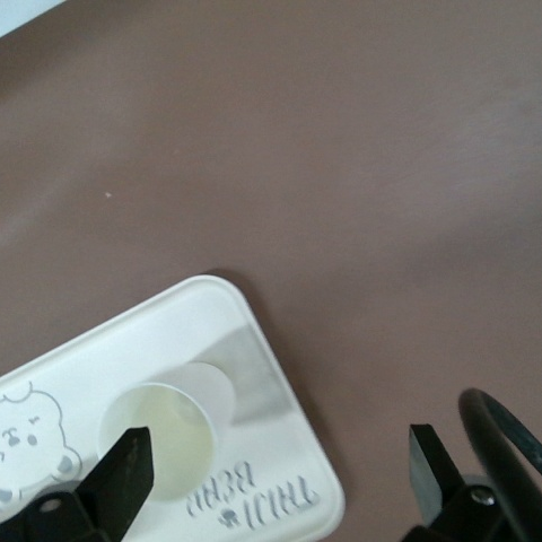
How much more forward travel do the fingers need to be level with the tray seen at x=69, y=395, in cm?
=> 18.5 centimetres
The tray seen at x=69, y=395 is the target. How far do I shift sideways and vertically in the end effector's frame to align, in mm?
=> left by 182 millimetres, down by 62 millimetres
